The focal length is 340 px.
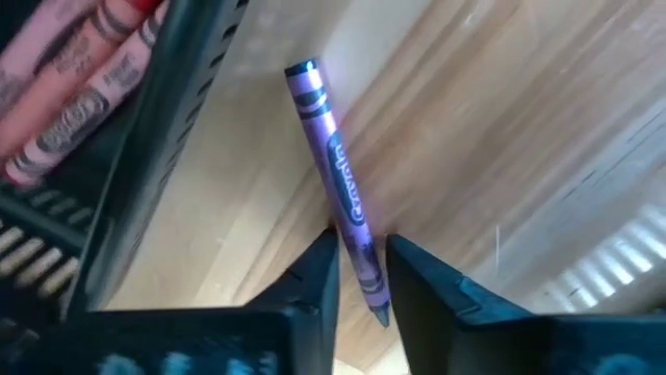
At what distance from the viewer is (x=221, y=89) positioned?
0.307 feet

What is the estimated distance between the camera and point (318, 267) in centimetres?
7.8

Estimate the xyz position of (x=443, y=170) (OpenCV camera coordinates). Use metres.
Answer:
(0.030, -0.005, 0.097)

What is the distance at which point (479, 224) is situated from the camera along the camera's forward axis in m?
0.104

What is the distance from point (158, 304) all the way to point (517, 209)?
0.137 meters

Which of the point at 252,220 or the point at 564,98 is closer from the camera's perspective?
the point at 564,98

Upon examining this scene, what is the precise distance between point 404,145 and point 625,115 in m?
0.057

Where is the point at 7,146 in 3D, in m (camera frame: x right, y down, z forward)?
(-0.095, -0.012, 0.096)

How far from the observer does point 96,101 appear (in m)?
0.089

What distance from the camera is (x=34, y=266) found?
0.113 metres

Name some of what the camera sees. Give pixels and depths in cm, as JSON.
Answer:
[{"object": "purple crayon", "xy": [338, 166], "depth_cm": 9.5}]

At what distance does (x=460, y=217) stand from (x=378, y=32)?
5.8 cm

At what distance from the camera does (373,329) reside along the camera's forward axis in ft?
0.421

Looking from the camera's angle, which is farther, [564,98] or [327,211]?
[327,211]

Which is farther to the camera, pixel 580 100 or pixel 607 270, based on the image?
pixel 607 270

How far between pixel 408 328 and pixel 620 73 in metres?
0.082

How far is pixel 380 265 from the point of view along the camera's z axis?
113 mm

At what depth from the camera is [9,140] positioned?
9.4 centimetres
